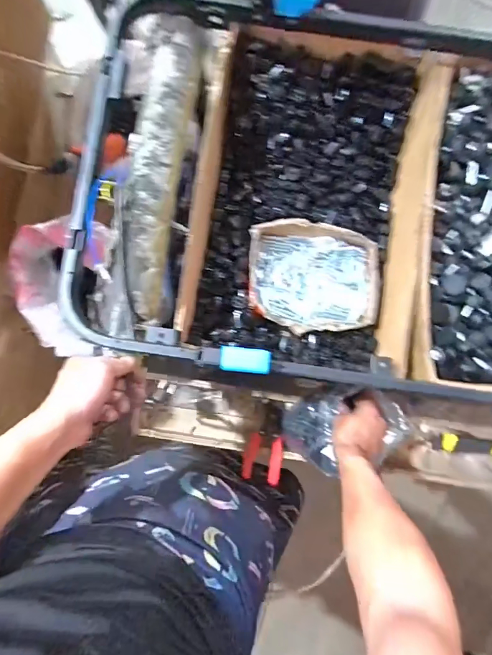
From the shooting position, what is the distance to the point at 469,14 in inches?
33.91

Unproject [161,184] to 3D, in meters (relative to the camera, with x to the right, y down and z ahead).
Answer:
(-0.114, -0.193, 0.547)

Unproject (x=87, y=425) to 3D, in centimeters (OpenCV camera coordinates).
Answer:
(-17.3, 10.6, 43.6)

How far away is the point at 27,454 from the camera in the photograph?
1.198 ft

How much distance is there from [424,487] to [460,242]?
103.4cm

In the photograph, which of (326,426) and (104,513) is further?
(326,426)

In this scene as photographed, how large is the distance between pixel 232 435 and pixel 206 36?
2.275ft

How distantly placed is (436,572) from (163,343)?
37.6cm

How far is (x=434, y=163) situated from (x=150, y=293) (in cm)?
43.0

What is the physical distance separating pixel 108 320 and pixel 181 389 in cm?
34.1

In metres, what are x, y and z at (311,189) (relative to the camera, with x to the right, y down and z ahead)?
(0.111, -0.235, 0.686)

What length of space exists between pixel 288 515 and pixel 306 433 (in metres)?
0.172

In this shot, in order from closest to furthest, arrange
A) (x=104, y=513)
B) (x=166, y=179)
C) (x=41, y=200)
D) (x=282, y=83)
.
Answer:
(x=104, y=513) < (x=166, y=179) < (x=282, y=83) < (x=41, y=200)

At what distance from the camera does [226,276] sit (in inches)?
25.20

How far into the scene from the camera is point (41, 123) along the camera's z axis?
919mm

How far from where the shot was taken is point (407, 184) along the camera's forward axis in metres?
0.622

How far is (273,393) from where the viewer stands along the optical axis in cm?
82.7

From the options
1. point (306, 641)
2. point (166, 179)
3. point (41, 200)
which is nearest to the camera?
point (166, 179)

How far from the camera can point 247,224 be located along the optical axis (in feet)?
2.158

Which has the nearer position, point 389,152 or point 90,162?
point 90,162

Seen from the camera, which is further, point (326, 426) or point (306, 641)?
point (306, 641)

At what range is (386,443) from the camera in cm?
67.2

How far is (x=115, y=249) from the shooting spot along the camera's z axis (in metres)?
0.530
